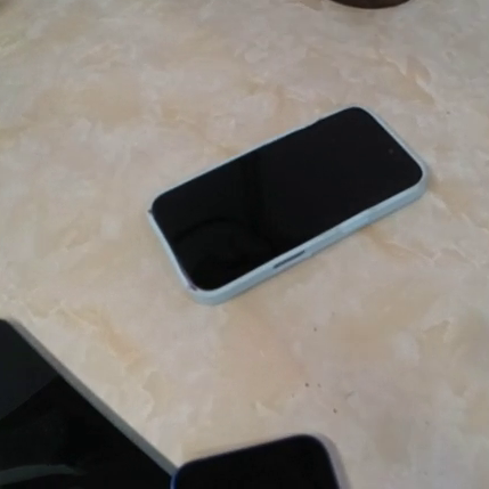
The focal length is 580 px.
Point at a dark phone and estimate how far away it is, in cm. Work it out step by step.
Pixel: (292, 463)
Edge pixels: (190, 462), (331, 462)
Apparent size = 331 − 190 = 141 px
True size ≈ 6.2 cm
Depth = focal length × true size / apparent size = 580 × 6.2 / 141 = 25.5 cm
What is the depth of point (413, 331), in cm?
28.5
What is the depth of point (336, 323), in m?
0.289
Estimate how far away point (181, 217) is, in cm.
31.6
